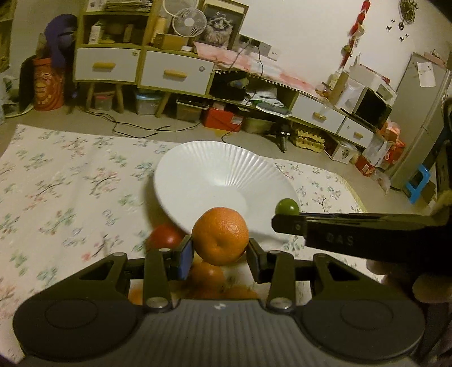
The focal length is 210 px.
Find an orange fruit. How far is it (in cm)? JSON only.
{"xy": [220, 233], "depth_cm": 13.4}
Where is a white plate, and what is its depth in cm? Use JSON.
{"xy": [198, 176], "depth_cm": 31.6}
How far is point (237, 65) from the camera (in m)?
0.97
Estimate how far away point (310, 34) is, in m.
1.06
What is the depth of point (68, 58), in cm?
76.3
